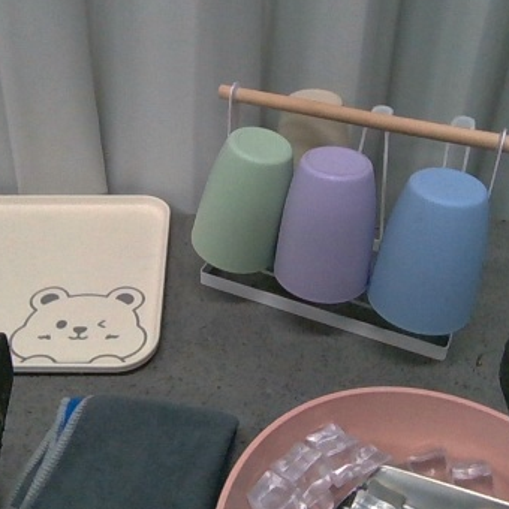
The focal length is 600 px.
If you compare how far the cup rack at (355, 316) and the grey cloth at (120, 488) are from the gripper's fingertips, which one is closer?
The grey cloth
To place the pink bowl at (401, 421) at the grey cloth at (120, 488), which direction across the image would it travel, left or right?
Left
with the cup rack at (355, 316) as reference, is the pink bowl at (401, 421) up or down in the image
Down
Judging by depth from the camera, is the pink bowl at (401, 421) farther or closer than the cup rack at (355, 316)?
Closer
